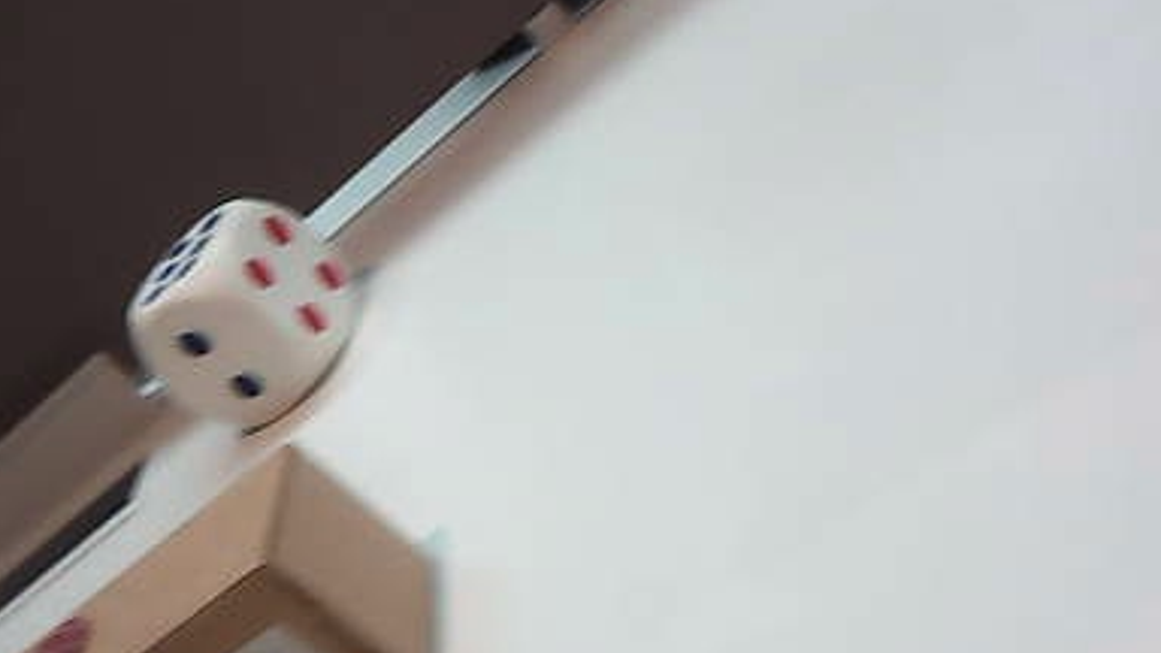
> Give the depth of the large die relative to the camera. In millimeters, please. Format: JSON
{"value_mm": 636}
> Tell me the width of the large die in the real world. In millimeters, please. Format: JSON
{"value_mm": 105}
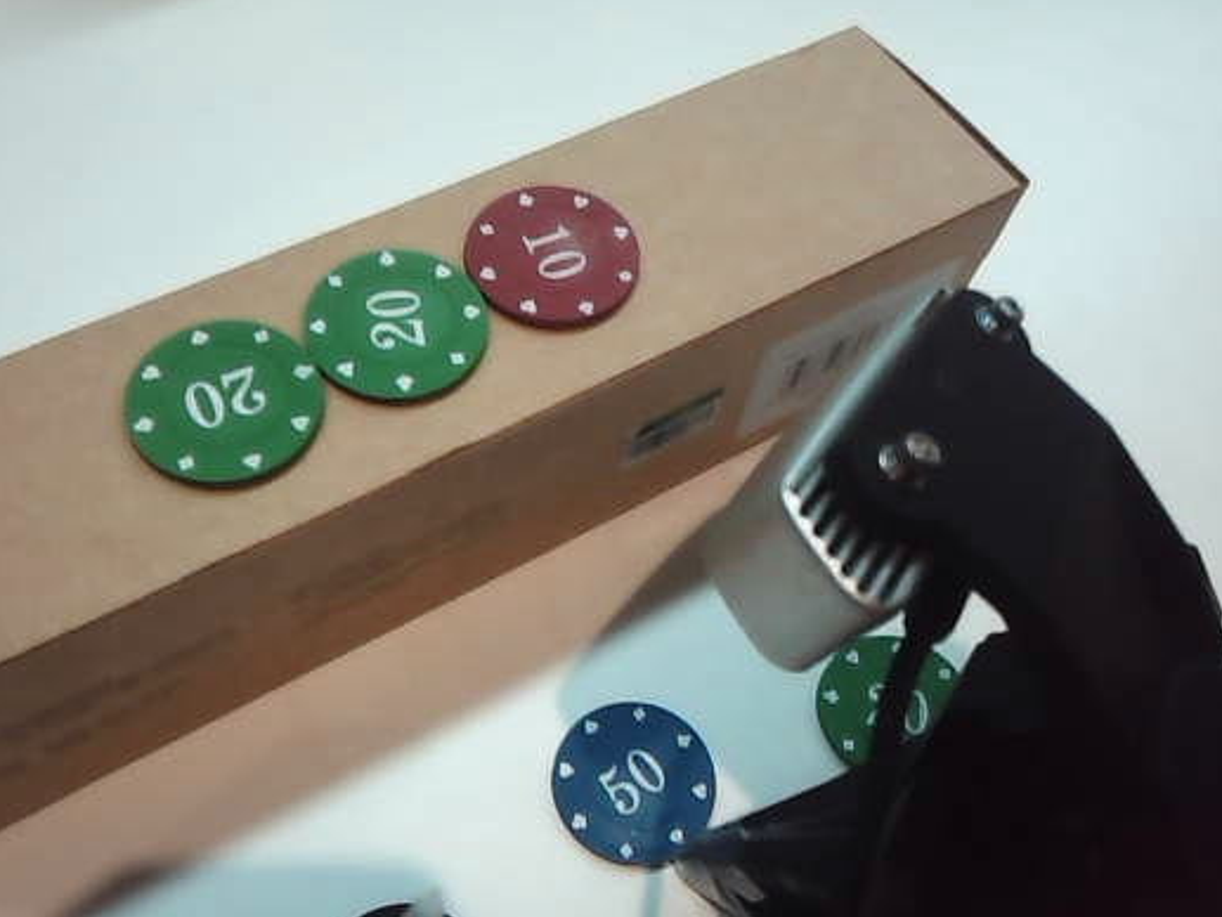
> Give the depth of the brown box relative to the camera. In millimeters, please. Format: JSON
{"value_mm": 195}
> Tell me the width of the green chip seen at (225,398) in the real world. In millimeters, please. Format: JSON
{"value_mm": 38}
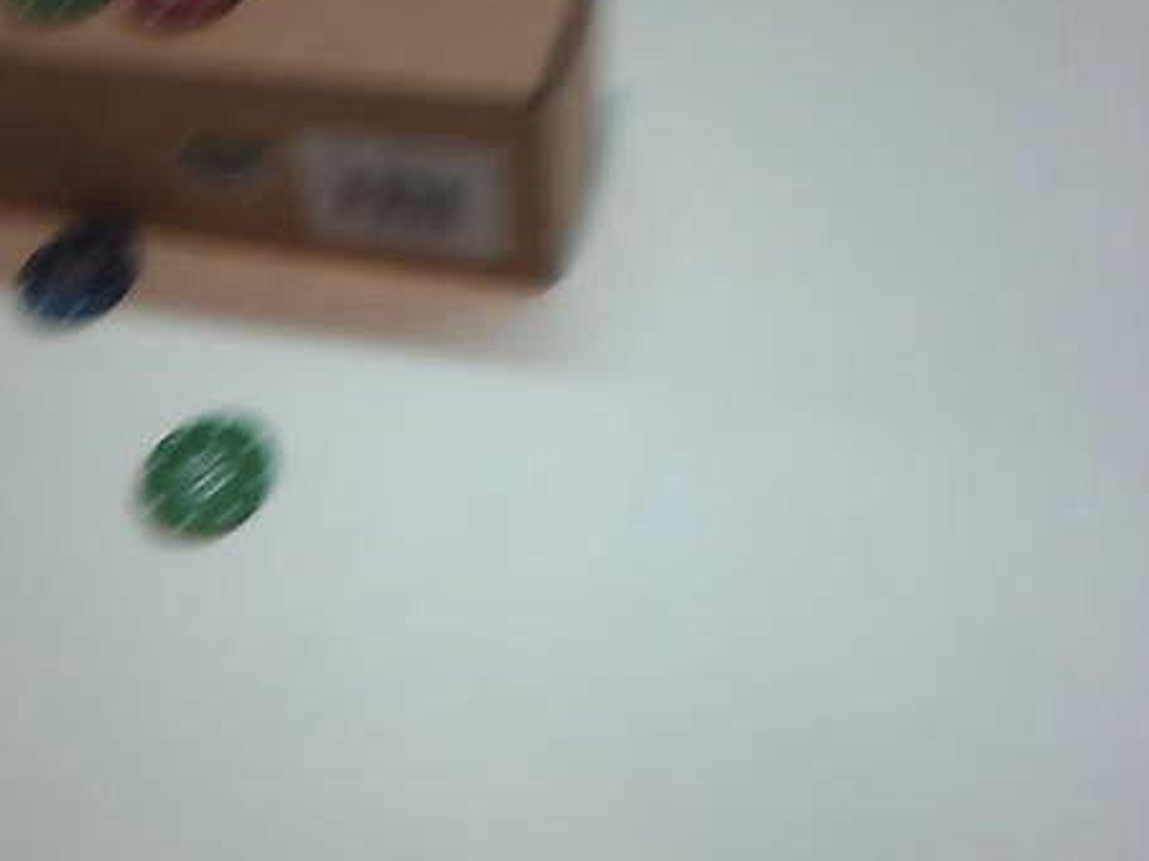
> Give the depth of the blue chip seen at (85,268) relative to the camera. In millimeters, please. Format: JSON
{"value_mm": 373}
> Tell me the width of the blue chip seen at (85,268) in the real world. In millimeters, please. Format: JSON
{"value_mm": 39}
